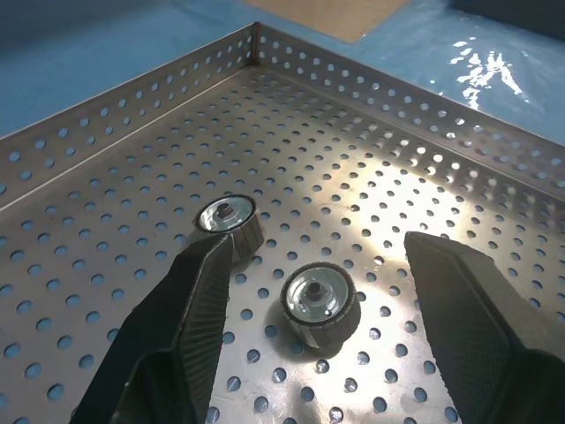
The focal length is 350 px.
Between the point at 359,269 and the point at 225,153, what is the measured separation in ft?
0.42

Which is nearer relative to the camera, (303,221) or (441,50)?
(303,221)

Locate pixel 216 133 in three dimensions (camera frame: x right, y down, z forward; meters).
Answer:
(-0.052, -0.064, 0.270)

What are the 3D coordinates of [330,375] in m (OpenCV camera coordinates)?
(0.022, 0.075, 0.161)

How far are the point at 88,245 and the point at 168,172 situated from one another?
0.231 ft

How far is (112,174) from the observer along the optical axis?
0.23 meters

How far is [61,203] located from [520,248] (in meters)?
0.30

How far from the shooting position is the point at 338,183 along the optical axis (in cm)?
24.8

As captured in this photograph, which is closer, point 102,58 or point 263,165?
point 263,165

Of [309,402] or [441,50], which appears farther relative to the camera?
[441,50]

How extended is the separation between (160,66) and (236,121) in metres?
0.07

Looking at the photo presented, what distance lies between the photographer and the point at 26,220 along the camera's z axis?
0.643 feet

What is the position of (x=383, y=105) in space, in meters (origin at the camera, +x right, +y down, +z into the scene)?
(0.091, -0.100, 0.311)

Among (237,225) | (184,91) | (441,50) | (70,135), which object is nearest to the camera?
(237,225)

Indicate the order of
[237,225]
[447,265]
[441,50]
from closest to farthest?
[447,265], [237,225], [441,50]

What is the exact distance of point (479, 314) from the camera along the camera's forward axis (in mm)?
67

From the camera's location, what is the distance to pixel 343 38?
422 mm

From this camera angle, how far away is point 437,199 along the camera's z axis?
0.25m

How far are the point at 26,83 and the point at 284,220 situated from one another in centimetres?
25.1

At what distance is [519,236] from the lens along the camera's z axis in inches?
9.25

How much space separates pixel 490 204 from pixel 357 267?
0.13 meters

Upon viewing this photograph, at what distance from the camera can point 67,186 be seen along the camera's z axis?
21.6 centimetres

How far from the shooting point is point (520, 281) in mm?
209
